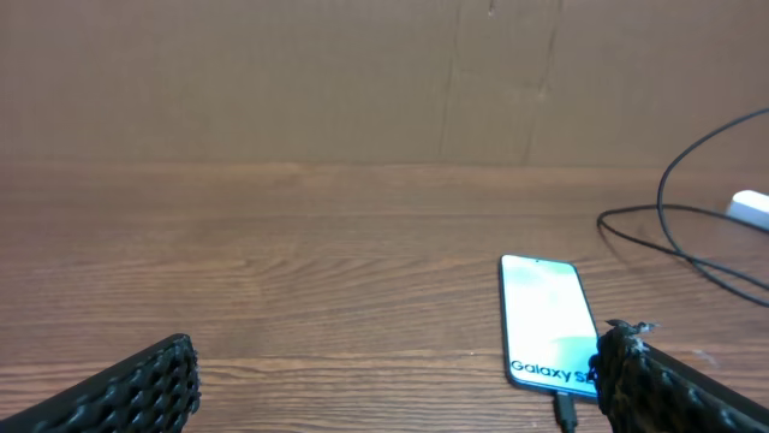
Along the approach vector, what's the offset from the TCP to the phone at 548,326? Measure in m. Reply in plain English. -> Depth-wise, along the approach, the phone at 548,326 lies in front of the fingers by 0.182 m.
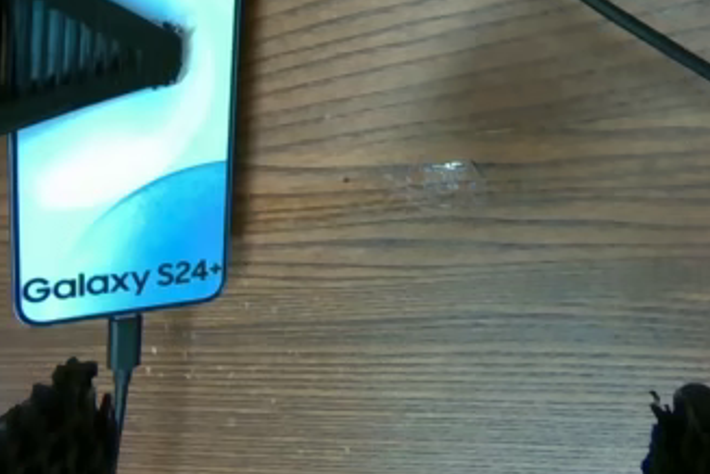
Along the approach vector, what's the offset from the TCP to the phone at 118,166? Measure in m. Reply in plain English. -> Depth-wise, along the approach, the phone at 118,166 lies in front of the fingers by 0.142 m.
